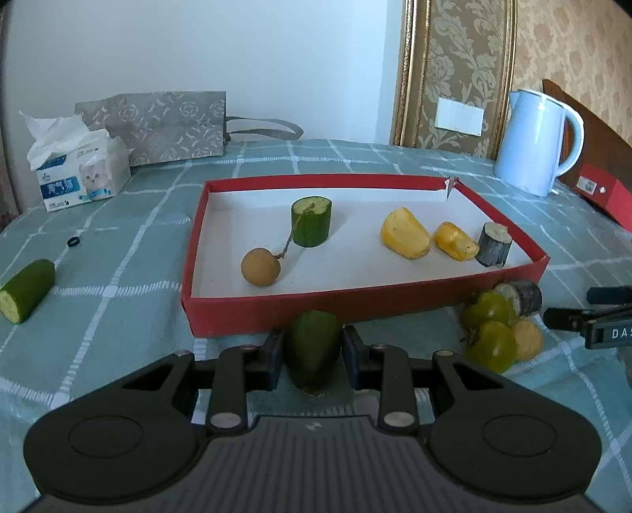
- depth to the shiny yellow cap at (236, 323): not found
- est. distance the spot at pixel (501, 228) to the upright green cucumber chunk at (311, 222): 19.8 centimetres
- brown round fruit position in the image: (261, 266)
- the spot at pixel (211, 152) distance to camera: 45.6 centimetres
